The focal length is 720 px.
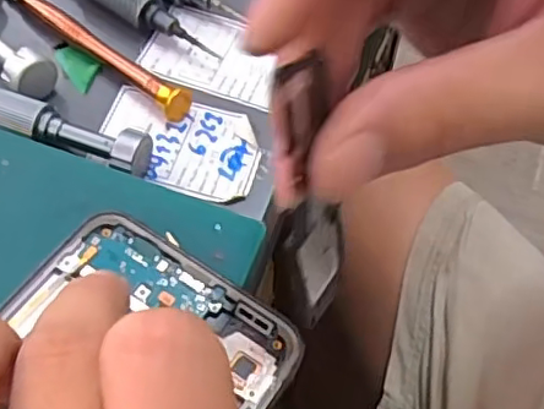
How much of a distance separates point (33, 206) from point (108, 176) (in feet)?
0.08

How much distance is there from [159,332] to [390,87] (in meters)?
0.07

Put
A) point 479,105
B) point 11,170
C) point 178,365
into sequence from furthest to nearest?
point 11,170, point 479,105, point 178,365

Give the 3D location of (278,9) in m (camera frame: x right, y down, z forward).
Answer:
(0.001, -0.038, 0.142)

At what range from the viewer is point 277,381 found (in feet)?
0.63

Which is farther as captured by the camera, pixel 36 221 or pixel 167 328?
pixel 36 221

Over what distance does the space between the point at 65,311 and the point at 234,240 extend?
0.259 ft

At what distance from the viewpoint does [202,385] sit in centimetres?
12.5

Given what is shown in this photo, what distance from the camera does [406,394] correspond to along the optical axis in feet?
1.61

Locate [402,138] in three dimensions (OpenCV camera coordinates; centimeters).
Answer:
(2.9, -1.4, 15.9)

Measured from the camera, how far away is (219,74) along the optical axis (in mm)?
281

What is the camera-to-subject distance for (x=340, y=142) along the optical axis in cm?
15.4

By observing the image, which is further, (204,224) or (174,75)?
(174,75)

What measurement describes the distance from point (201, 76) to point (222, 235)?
84 millimetres

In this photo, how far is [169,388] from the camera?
0.12 meters

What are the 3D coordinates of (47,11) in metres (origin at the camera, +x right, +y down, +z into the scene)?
(-0.089, -0.076, 0.283)

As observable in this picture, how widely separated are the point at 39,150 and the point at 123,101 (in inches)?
1.88

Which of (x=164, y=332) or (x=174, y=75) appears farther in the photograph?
(x=174, y=75)

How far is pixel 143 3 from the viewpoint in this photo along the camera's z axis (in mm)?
283

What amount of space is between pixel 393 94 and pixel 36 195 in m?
0.12

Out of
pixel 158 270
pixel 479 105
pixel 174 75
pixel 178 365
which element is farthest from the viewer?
pixel 174 75

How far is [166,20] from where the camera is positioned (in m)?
0.28

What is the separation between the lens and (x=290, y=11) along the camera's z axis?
0.14 meters
